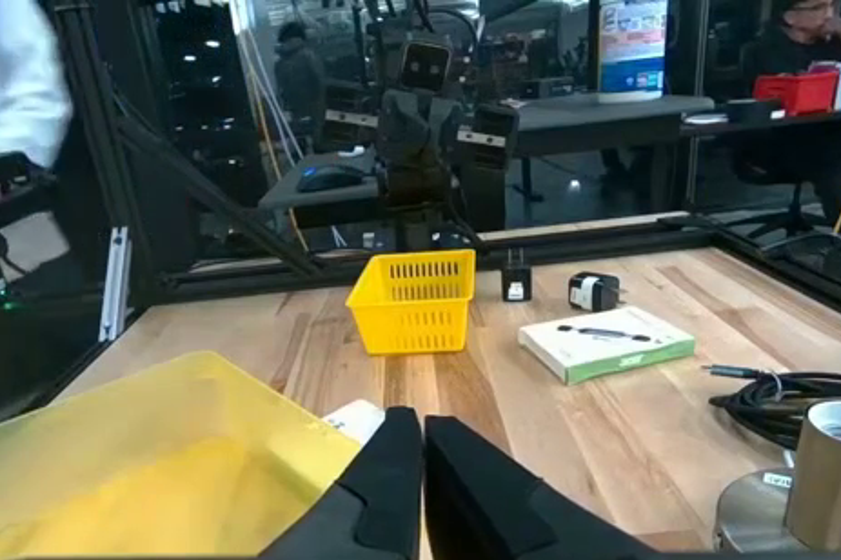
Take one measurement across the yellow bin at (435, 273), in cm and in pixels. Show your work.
Physical size ~ 11.0 cm
Edges: (347, 302), (467, 302)
Apparent size = 467 - 347 = 120 px
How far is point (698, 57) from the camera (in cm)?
265.0
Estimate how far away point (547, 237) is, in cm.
79.8
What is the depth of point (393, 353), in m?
0.563
